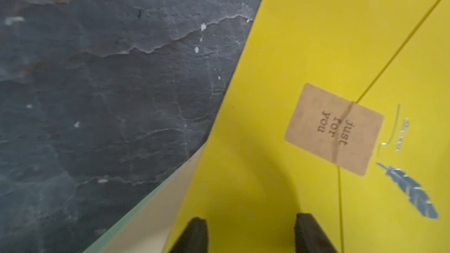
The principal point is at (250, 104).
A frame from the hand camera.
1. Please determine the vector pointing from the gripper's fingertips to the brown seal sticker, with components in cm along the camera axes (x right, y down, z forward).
[3.9, -3.7, 1.5]
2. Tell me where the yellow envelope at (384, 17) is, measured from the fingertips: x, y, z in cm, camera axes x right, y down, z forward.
[6.5, -8.7, 2.0]
